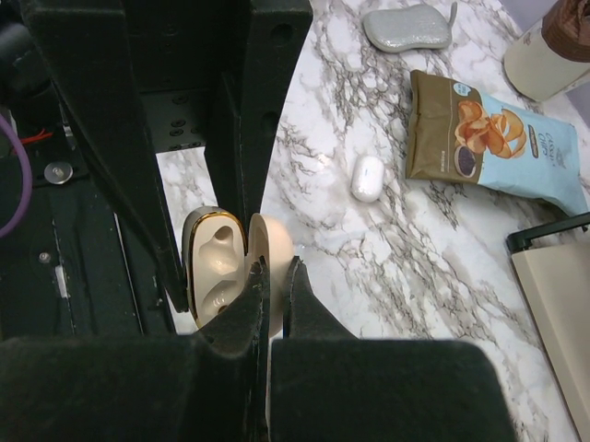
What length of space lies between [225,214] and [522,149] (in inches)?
19.47

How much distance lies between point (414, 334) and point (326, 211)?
18.4cm

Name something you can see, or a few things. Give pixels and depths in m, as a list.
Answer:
- marble table (387, 267): 0.454 m

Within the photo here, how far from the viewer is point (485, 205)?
1.679 ft

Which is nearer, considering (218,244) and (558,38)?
(218,244)

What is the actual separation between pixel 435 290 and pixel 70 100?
442 mm

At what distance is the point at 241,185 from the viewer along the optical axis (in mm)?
146

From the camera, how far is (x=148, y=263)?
16.15 inches

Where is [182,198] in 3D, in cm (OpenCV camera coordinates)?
(-13.9, -3.0, 44.0)

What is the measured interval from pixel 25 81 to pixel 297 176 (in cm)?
30.4

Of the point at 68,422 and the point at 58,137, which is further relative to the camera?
the point at 58,137

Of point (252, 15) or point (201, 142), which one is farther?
point (201, 142)

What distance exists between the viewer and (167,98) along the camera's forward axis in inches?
5.60

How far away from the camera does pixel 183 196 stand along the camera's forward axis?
44.2 cm

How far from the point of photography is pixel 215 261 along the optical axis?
147 millimetres

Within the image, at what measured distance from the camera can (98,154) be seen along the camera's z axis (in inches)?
4.44

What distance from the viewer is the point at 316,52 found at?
557 mm

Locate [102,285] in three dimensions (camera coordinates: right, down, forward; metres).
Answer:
(-0.212, 0.069, 0.391)
